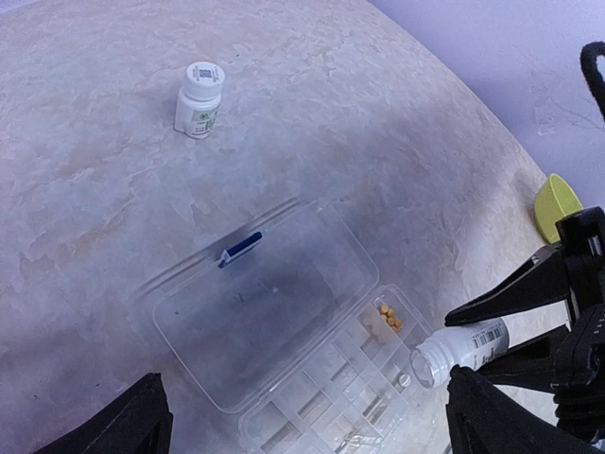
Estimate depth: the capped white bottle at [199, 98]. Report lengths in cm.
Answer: 19.1 cm.
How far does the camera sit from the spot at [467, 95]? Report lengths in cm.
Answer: 48.8 cm.
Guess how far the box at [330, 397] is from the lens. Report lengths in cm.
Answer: 17.2 cm.
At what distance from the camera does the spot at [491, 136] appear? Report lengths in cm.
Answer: 44.1 cm.
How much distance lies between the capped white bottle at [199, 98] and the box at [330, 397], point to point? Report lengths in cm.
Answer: 19.4 cm.
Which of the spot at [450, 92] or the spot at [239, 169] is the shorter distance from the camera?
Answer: The spot at [239, 169].
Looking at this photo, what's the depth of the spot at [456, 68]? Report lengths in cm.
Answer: 57.8 cm.
